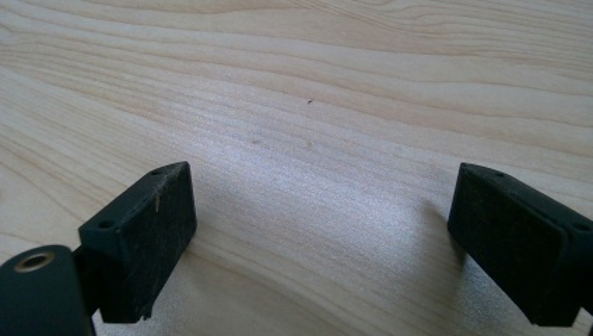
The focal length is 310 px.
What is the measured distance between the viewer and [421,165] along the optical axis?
110 mm

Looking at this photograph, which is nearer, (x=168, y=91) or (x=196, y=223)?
(x=196, y=223)

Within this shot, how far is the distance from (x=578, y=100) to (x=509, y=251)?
9.8 centimetres

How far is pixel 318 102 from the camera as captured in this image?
0.402 ft

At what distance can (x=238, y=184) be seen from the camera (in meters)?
0.107

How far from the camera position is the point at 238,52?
135 mm

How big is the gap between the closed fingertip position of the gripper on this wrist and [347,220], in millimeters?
18

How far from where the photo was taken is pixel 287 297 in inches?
3.54

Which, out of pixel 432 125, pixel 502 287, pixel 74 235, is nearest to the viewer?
pixel 502 287

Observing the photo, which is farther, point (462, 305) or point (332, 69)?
point (332, 69)

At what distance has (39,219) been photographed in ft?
0.330

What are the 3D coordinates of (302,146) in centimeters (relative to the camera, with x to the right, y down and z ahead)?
(0.3, -0.8, 11.4)

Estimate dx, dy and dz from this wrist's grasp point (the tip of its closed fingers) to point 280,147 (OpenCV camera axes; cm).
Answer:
(-1.5, -1.4, 0.1)

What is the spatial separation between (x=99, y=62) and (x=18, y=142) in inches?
1.77

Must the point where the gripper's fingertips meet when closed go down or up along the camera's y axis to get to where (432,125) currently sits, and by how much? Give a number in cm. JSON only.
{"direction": "up", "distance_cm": 2.3}

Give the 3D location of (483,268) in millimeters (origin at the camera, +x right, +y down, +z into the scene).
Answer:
(48, 26, 77)

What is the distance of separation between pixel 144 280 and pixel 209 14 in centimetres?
12.9

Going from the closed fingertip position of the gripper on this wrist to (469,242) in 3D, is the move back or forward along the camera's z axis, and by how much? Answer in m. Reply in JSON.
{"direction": "back", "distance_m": 0.029}

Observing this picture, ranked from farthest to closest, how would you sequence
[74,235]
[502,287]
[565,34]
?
[565,34], [74,235], [502,287]

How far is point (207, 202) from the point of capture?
0.340ft

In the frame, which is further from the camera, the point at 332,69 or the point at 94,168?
the point at 332,69

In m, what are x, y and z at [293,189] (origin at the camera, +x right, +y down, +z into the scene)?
(-0.001, 0.008, 0.106)

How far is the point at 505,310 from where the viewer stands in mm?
89

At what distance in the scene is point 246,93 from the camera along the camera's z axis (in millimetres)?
125

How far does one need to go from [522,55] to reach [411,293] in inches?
4.68

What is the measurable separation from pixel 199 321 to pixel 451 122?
0.369ft

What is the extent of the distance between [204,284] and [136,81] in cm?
9.0
